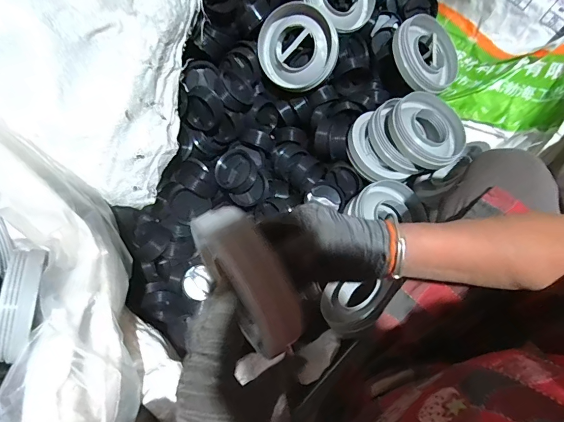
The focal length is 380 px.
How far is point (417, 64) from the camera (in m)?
0.654
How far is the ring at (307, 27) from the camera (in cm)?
63.8
